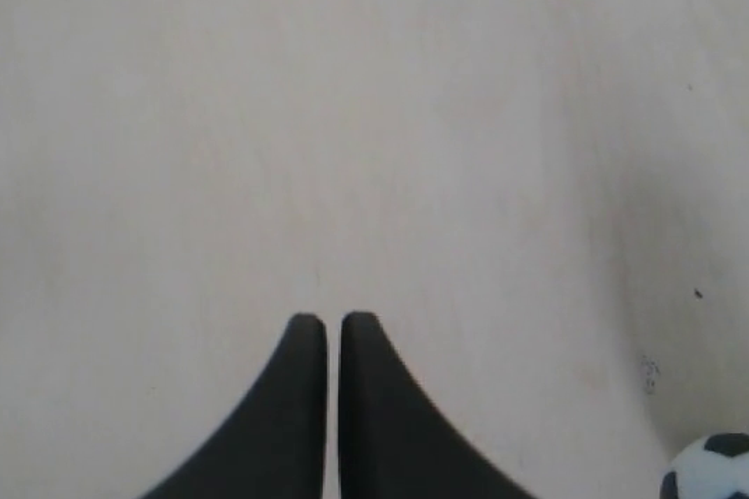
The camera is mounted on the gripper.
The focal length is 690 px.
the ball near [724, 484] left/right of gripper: right
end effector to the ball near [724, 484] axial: 0.8 centimetres
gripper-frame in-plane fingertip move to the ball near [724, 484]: 8.0 centimetres right; 3.6 centimetres down
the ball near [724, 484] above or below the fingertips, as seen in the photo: below
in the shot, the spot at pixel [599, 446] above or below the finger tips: below
